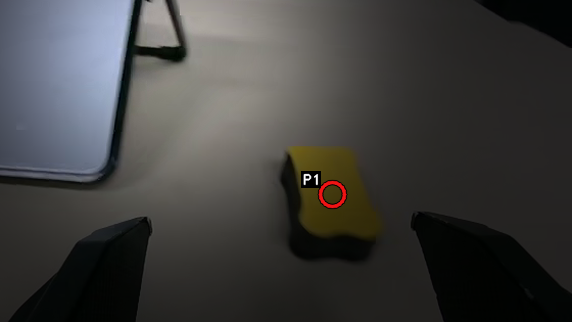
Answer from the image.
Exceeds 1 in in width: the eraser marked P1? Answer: Yes
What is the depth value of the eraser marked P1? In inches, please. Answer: 7.4 in
